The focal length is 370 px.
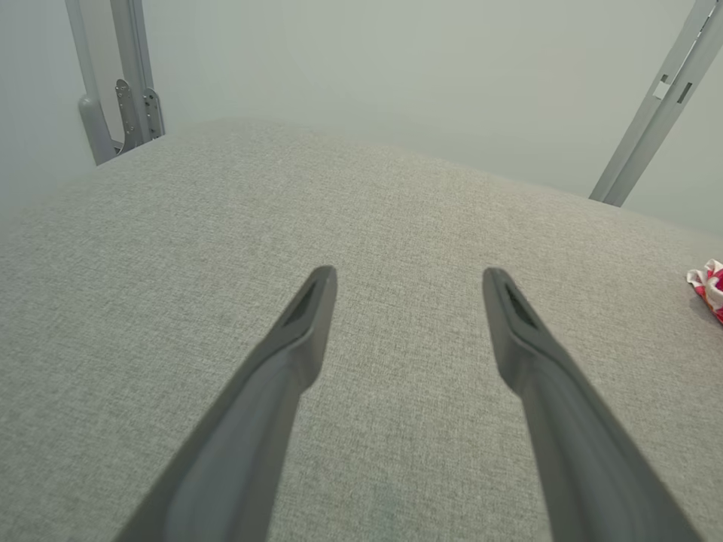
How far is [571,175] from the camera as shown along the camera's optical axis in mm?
686

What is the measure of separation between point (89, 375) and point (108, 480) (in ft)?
0.17

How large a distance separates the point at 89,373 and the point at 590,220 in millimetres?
420

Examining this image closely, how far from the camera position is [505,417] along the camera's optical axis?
18.6 cm

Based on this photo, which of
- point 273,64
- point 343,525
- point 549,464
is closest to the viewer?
point 549,464

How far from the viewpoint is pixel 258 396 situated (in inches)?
2.76

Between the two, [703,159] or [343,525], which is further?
[703,159]

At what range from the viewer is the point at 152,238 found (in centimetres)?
25.8

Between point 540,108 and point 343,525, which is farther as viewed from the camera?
point 540,108

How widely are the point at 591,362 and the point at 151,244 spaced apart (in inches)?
11.53

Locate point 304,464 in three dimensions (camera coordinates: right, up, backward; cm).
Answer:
(-2.5, -8.5, -16.5)

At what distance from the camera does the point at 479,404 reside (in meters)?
0.19

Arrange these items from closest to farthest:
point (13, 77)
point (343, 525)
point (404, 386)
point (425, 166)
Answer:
point (343, 525) → point (404, 386) → point (425, 166) → point (13, 77)

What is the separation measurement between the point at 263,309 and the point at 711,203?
0.87 meters

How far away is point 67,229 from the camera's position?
0.26 meters

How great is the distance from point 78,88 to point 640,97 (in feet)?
3.33

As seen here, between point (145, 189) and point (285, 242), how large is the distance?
135mm

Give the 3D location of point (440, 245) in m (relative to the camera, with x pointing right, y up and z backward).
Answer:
(0.063, 0.020, -0.283)

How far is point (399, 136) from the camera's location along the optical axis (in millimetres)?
737

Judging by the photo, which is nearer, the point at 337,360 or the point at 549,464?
the point at 549,464

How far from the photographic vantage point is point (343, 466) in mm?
166

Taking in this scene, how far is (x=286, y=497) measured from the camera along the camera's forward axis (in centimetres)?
15.6

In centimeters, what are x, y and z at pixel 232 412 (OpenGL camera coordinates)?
(-2.2, -2.5, -6.7)
